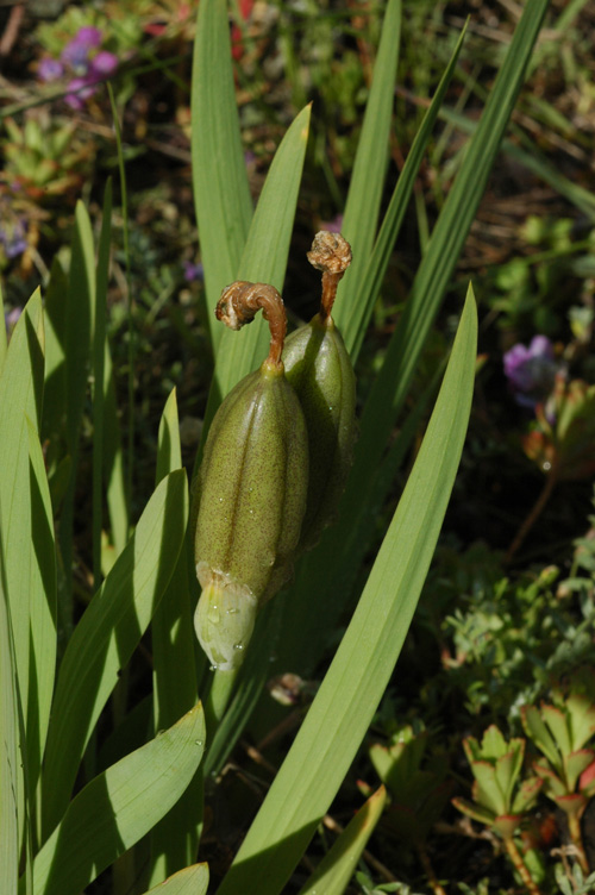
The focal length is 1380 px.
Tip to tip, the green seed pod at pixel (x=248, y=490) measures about 71mm.
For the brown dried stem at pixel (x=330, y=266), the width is 7mm.
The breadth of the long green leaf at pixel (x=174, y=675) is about 8mm.
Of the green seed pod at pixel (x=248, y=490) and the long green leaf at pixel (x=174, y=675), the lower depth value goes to the green seed pod.
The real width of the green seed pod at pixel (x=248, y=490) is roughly 19mm.
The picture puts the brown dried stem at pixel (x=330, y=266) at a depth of 252mm.
